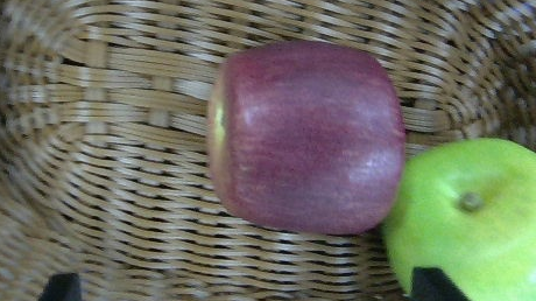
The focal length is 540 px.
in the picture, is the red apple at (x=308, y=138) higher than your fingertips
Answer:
yes
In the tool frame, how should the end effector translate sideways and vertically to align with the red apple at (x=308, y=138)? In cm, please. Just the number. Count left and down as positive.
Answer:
[-2.7, -3.3]
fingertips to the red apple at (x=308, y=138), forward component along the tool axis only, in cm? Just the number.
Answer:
4.6
